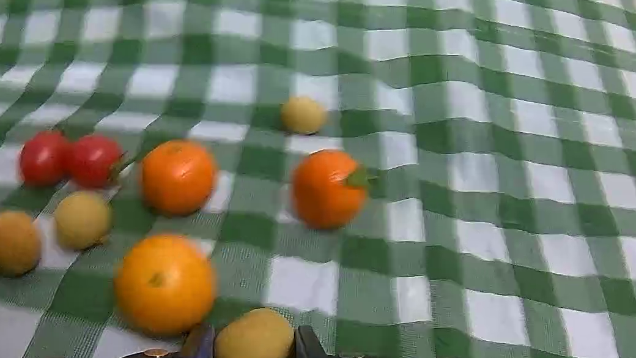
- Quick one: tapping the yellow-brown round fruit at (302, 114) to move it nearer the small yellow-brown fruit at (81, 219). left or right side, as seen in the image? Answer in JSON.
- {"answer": "right"}
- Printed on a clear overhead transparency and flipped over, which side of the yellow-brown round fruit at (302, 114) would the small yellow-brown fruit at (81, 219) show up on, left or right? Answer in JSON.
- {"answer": "right"}
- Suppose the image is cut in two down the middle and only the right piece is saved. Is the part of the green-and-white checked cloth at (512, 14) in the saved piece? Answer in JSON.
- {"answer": "yes"}
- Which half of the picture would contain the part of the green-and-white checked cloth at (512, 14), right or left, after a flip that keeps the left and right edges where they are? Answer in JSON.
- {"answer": "right"}
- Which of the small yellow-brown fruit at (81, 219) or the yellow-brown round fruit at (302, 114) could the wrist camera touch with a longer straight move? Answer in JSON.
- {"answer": "the yellow-brown round fruit"}
